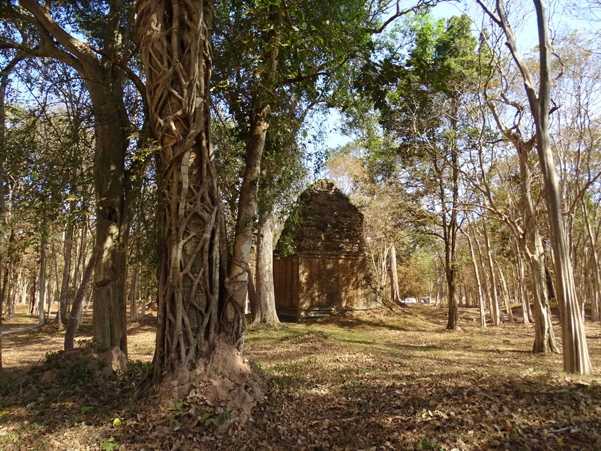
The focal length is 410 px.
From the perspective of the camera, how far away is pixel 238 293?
5602mm

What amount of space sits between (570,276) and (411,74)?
4569mm

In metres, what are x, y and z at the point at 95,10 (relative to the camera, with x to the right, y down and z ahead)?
(-4.57, -4.77, 9.02)

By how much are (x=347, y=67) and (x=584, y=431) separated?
718cm

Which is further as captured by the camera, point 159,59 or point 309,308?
point 309,308

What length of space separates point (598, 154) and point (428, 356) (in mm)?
12647

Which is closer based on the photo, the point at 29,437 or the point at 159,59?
the point at 29,437

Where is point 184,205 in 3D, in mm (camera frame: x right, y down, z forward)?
(-1516, -265, 5297)

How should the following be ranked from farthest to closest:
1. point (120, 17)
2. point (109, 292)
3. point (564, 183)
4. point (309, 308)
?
point (309, 308) → point (564, 183) → point (120, 17) → point (109, 292)

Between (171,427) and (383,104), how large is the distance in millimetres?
6026

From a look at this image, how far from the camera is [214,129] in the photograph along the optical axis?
30.7 ft

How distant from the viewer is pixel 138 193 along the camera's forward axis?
6840 mm

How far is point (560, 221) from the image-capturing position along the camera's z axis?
711 centimetres

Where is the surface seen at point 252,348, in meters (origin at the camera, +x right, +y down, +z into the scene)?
(-1.40, 3.59, 11.82)

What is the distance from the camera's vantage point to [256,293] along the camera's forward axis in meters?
16.6

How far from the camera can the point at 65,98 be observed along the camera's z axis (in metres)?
8.77

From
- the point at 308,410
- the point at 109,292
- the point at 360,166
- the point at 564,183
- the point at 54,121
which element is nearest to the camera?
the point at 308,410

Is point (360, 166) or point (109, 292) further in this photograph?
point (360, 166)

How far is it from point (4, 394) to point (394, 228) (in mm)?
15895

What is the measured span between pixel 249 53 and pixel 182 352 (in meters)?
5.52

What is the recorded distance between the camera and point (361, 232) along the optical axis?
819 inches

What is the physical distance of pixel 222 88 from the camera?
23.5ft

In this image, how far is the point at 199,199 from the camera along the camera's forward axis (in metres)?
5.45
